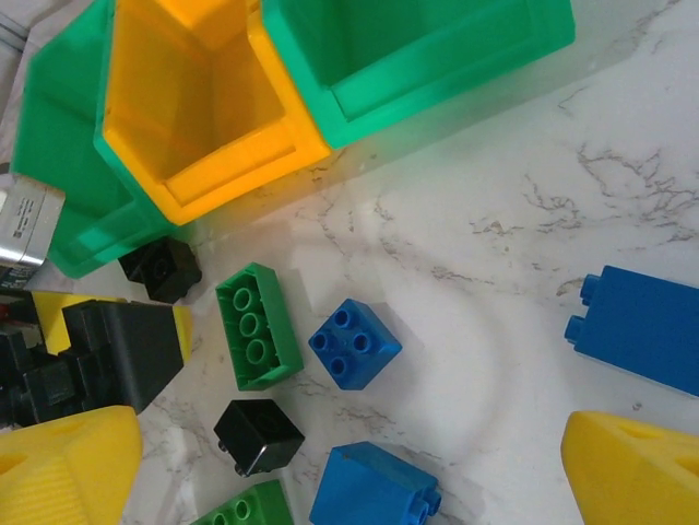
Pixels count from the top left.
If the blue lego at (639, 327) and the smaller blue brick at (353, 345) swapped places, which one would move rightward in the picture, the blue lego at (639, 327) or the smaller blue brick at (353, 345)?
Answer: the smaller blue brick
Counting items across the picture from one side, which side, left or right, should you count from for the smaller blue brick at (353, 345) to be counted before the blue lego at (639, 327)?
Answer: left
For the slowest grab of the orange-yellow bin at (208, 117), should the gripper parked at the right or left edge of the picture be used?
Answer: right
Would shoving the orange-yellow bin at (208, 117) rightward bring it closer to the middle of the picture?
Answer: yes
